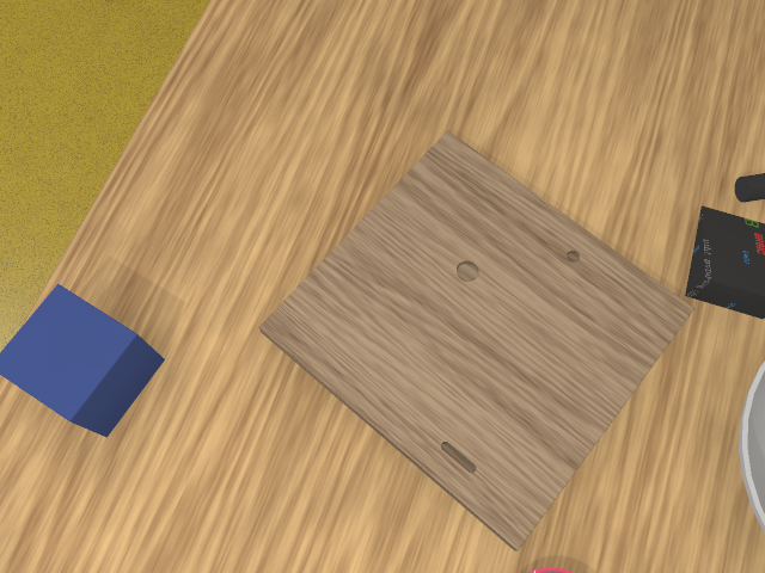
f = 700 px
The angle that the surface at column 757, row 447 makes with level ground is 41°.
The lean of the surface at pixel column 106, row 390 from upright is 0°.
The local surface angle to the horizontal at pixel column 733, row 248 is 24°.
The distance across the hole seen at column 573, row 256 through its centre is 9mm.
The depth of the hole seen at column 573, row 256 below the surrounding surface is 6mm.
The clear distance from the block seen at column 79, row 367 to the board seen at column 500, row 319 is 64mm.
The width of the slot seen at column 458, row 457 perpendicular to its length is 6mm.
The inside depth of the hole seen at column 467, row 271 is 6mm.
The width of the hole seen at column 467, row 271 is 15mm.
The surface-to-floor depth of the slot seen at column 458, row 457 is 10mm.
